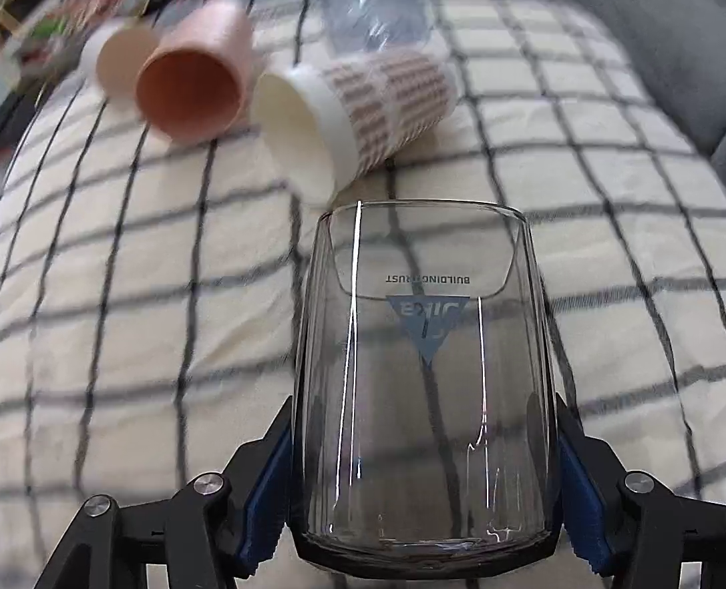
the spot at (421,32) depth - 23cm
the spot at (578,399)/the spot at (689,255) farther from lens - the spot at (689,255)
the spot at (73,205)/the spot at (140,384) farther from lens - the spot at (73,205)
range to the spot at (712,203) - 20cm
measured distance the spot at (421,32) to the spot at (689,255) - 22cm
